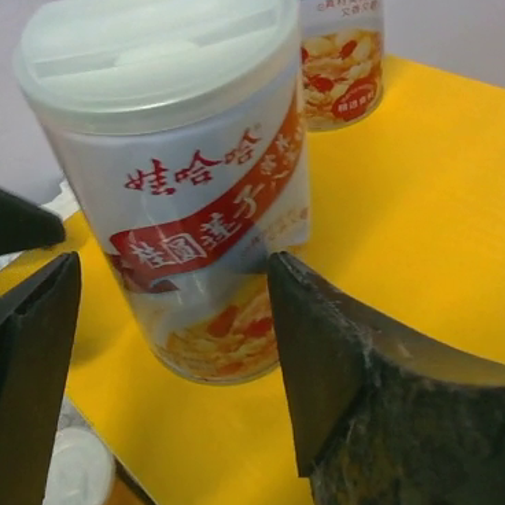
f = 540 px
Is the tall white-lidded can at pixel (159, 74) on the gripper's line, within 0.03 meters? No.
